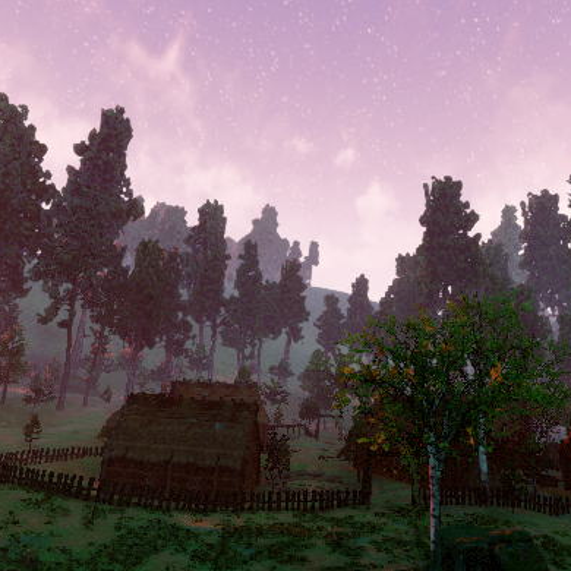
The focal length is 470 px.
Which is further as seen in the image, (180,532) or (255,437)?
(255,437)

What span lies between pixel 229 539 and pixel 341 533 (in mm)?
6245

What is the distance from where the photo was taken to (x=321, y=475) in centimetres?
5306

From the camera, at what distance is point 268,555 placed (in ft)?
78.5

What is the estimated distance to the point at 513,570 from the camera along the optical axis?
48.2 feet

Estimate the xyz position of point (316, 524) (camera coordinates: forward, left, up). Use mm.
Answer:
(29677, -1839, -14283)

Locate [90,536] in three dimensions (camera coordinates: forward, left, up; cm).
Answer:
(2518, 1010, -1280)

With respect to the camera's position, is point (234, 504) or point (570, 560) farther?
point (234, 504)

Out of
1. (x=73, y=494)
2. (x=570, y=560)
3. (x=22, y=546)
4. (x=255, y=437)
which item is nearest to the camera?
(x=22, y=546)

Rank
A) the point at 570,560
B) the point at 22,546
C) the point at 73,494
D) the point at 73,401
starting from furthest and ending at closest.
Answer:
1. the point at 73,401
2. the point at 73,494
3. the point at 570,560
4. the point at 22,546

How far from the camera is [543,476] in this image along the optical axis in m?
46.4

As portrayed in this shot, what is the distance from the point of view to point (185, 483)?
40724mm

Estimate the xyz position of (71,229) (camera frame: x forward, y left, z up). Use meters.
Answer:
(77.34, 36.05, 9.61)

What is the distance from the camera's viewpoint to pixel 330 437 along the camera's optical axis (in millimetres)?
76891

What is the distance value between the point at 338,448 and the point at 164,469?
3136cm

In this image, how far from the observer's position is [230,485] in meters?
40.3

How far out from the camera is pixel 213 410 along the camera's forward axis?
4467 centimetres

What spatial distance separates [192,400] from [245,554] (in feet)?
73.9

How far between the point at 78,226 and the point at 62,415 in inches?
1171

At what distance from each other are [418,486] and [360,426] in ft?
51.7

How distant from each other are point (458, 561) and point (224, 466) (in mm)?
28132

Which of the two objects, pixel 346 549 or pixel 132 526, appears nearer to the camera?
pixel 346 549

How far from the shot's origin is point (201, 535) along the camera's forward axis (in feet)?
87.5
